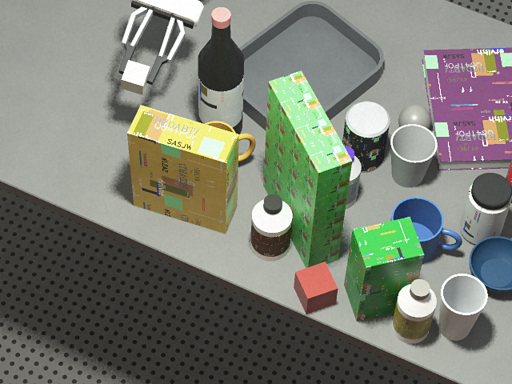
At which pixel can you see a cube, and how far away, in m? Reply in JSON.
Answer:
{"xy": [315, 287], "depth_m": 2.248}

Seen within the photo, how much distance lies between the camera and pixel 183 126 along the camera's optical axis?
221.2 cm

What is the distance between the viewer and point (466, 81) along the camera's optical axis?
250.6 centimetres

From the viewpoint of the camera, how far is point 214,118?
239.4 centimetres

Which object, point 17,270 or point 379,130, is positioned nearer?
point 379,130

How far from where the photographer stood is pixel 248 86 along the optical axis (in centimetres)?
251.9

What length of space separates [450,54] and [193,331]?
2.680ft

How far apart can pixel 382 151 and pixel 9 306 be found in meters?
0.962

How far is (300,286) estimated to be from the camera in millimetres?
2260

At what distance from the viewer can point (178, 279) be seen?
2995 mm

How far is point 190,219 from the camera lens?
2.357 meters

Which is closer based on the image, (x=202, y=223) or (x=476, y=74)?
(x=202, y=223)

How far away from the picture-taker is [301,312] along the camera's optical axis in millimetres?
2282

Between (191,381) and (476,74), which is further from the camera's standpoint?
(191,381)

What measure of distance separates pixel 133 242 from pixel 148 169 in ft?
0.493

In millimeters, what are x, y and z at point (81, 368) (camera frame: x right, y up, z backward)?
(-355, -358, -2880)

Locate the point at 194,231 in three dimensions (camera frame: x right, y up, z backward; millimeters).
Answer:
(-103, -66, -2359)

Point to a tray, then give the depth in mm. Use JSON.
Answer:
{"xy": [313, 51], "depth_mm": 2564}

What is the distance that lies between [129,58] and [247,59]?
29.0 cm
